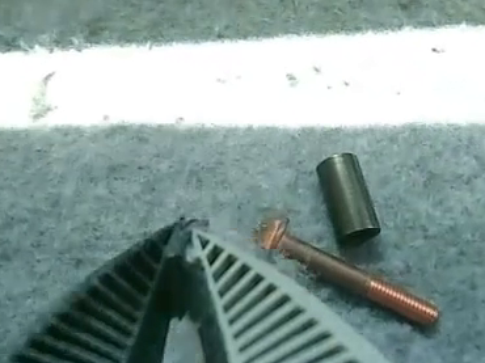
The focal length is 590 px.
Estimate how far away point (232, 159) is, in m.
0.262
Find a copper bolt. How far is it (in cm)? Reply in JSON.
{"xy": [270, 235], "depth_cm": 23.1}
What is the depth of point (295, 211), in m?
0.249
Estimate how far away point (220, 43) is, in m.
0.294
